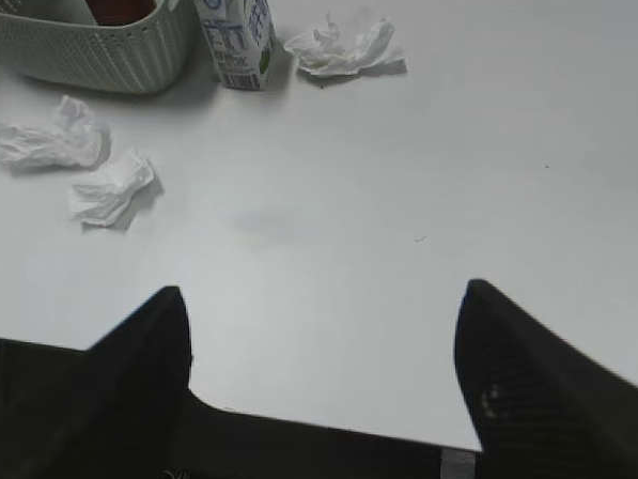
1. distance camera pixel <346, 395>
I need it in mm. Number only.
357
2. Depth to pixel <480, 253>, please. I need it in mm. Number only.
391
3. Which is at a greater distance from the camera, pixel <346, 387> or pixel <399, 90>?
pixel <399, 90>
